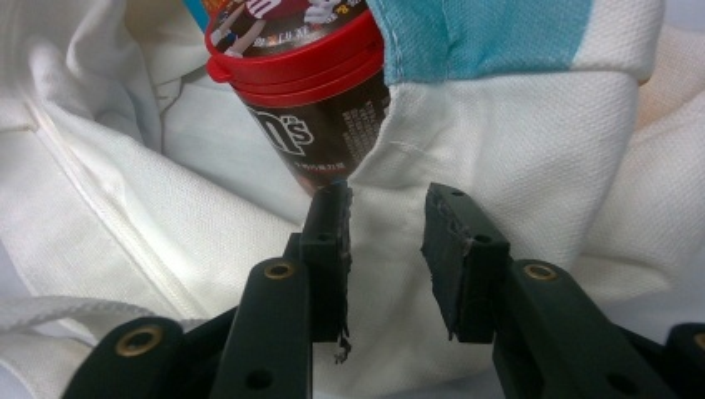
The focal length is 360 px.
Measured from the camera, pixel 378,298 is 0.119 metres away.
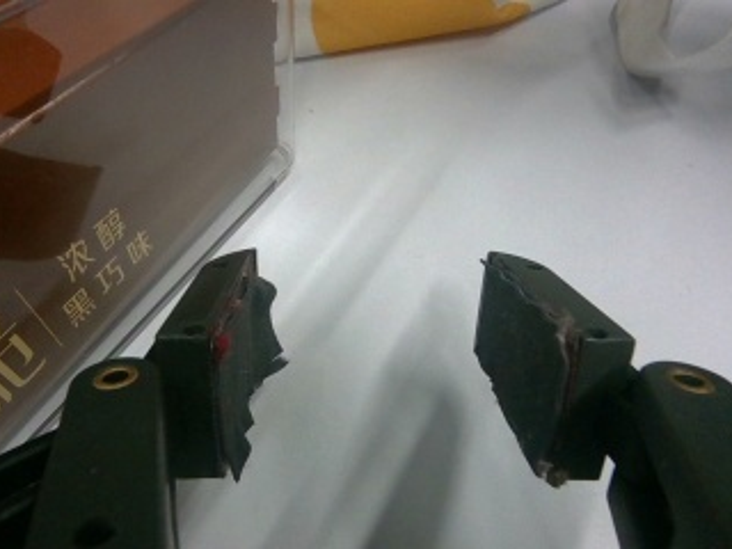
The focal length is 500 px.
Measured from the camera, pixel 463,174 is 0.163 metres away.
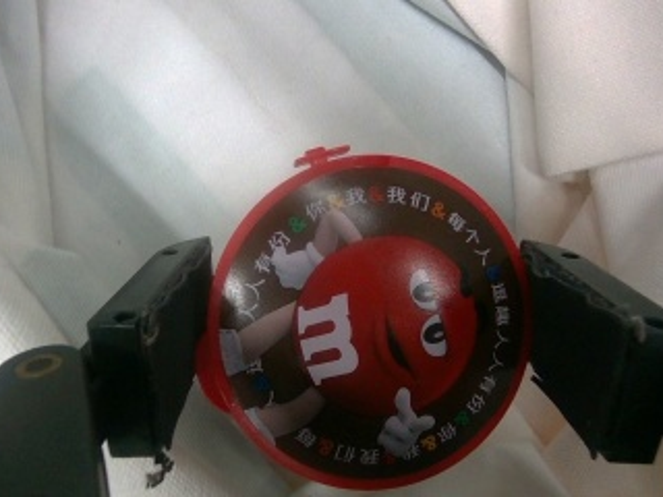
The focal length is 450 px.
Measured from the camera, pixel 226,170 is 0.154 metres away.
